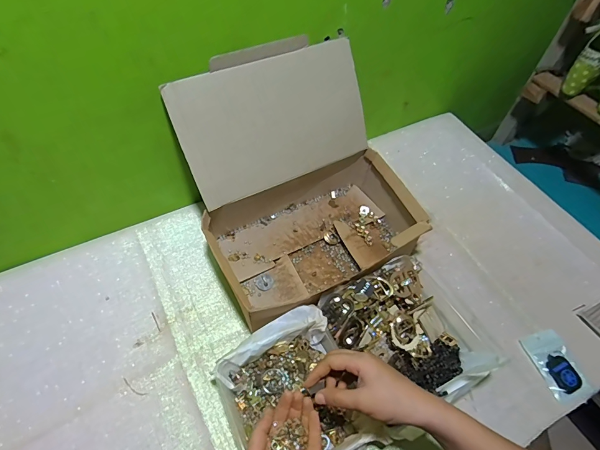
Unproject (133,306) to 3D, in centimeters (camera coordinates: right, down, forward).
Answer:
(-26.9, 13.3, 56.3)

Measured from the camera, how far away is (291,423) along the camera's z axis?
1.255ft

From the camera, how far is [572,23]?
28.42 inches

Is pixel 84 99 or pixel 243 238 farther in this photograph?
pixel 243 238

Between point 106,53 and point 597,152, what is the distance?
117.9cm

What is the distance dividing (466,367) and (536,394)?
118 millimetres

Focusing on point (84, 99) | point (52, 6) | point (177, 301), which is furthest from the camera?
point (177, 301)

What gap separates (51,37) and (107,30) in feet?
0.201

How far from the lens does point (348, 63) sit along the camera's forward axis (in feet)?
1.881

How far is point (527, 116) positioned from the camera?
1052mm

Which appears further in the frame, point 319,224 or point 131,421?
point 319,224

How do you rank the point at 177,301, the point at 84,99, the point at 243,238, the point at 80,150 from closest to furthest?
the point at 84,99, the point at 80,150, the point at 177,301, the point at 243,238

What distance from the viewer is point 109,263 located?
1.975 feet

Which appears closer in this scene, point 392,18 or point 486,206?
point 392,18

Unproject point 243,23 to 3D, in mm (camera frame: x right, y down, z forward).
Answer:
(-80, -283, 488)

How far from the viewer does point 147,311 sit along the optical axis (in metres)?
0.560

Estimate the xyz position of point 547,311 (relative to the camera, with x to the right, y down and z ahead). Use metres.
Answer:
(0.423, 0.148, 0.594)

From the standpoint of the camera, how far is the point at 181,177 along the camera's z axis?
2.038 ft

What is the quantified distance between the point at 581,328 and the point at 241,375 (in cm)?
54.9

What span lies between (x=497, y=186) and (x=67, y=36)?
2.492 ft

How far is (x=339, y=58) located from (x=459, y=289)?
43.7 centimetres

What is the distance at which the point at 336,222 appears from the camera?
651mm

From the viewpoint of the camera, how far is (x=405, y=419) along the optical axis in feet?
1.113
